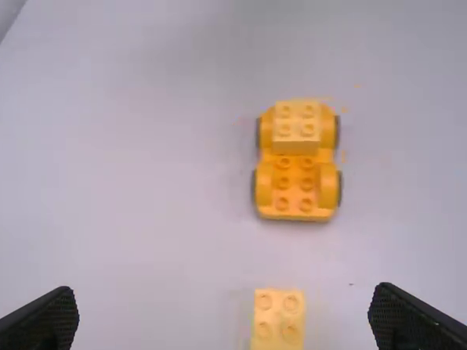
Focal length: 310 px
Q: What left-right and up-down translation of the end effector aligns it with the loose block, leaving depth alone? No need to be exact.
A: Right: 3 cm and down: 8 cm.
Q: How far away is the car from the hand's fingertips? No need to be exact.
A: 15 cm.
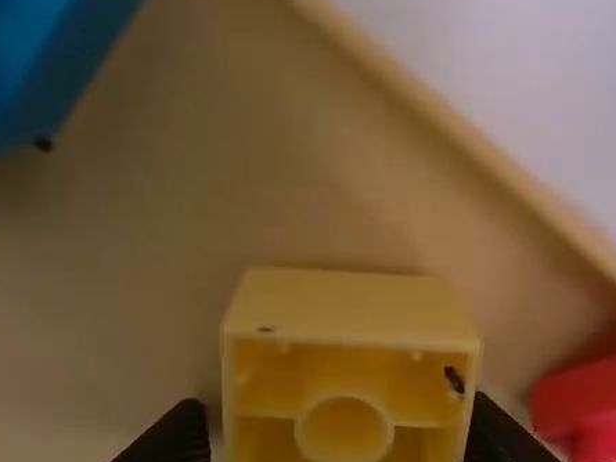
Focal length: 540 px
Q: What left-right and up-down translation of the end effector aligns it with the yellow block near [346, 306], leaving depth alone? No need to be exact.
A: Right: 0 cm and up: 3 cm.
